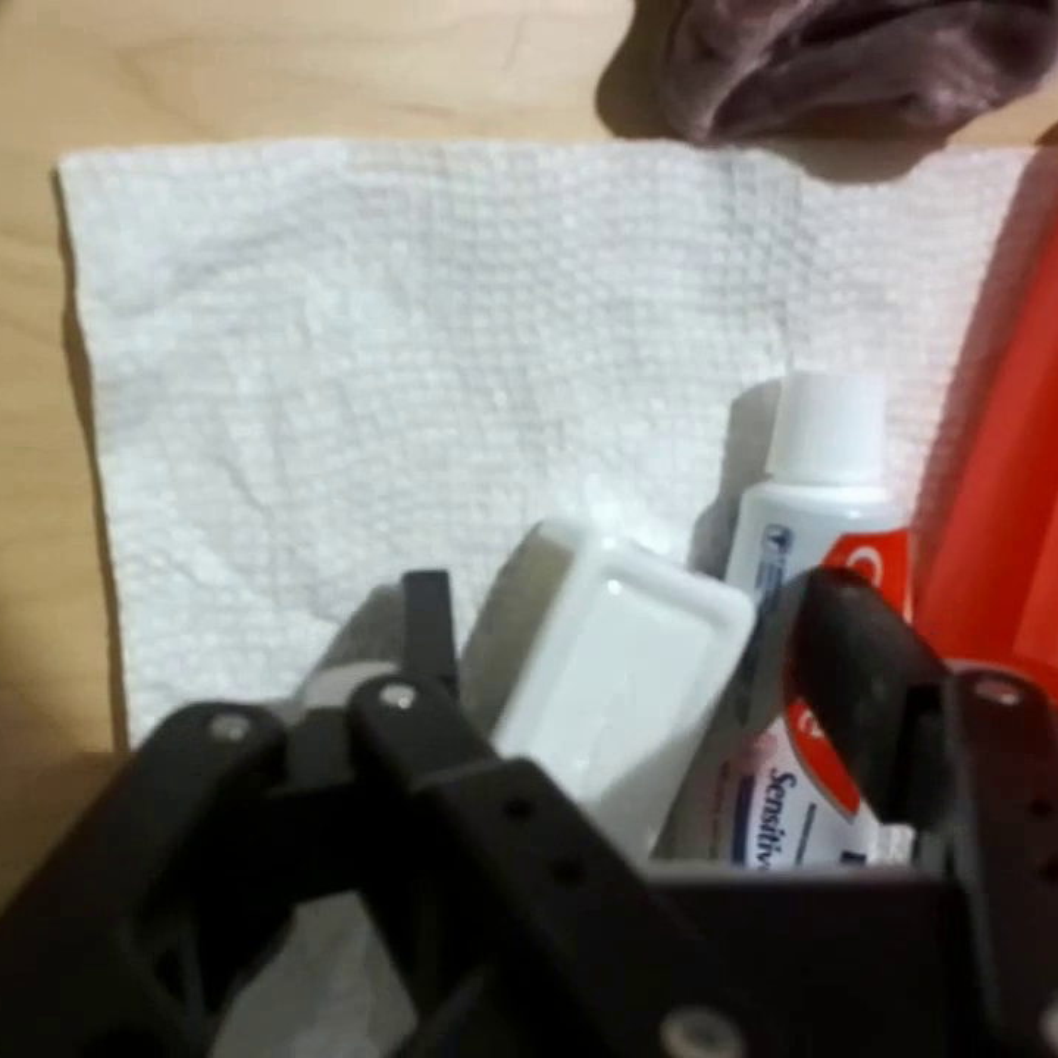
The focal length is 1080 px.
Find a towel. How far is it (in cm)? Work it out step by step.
Location: (407, 338)
Endpoints: (96, 449), (1001, 339)
Size in pixels = √((1001 - 96)² + (449 - 339)²) = 912 px
Actual size ≈ 14.9 cm
Distance from the camera = focal length × actual size / size in pixels = 1080 × 14.9 / 912 = 17.6 cm
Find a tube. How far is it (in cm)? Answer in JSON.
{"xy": [783, 816], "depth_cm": 16.8}
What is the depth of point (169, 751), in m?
0.111
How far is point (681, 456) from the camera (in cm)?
17.3
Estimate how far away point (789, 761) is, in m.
0.167
